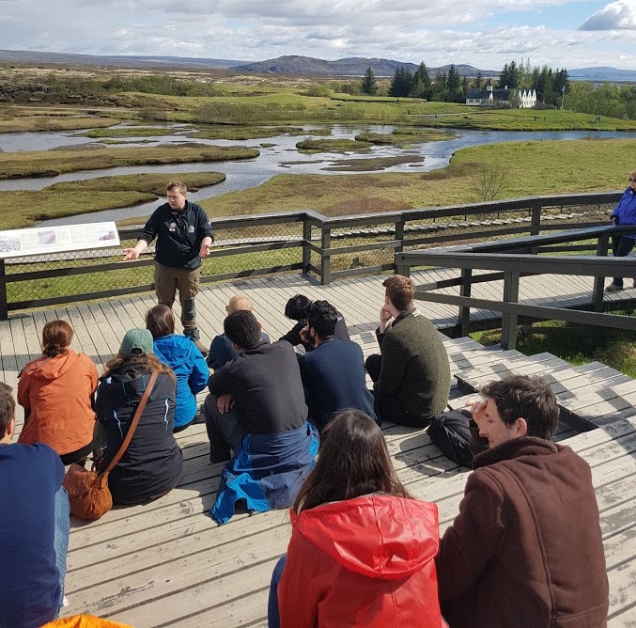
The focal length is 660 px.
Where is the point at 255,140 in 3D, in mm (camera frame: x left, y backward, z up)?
(5373, -57250, 15021)

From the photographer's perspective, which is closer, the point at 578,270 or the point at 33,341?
the point at 578,270

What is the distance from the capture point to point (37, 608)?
90.7 inches

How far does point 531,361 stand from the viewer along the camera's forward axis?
17.6 ft

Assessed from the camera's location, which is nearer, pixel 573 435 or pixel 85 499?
pixel 85 499

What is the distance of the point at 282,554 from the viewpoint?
3.07 metres

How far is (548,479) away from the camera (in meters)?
2.04

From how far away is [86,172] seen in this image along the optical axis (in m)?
36.8

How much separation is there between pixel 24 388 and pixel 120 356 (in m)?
0.73

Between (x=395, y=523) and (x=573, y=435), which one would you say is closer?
(x=395, y=523)

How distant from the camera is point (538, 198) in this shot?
28.4 feet

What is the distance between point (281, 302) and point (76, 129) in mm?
64170

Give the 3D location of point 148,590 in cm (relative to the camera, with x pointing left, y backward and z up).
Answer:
(72, -281, -118)

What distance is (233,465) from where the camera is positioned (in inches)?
142

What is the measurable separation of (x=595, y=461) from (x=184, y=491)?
7.51ft

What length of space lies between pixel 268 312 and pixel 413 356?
12.2ft

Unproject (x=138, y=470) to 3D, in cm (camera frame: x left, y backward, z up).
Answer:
(96, -353, -84)

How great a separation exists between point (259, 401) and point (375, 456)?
61.9 inches

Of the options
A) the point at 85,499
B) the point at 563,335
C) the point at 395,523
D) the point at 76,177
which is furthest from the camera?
the point at 76,177

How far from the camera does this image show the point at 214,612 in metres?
2.67

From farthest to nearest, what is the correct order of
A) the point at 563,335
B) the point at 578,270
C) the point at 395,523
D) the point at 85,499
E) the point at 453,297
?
the point at 563,335 > the point at 453,297 > the point at 578,270 > the point at 85,499 > the point at 395,523

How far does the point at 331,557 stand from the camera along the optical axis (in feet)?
6.02

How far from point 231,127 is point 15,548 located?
235 feet
